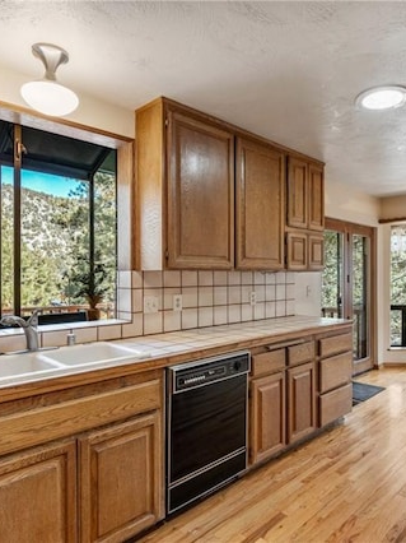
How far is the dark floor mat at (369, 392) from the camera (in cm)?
408.6
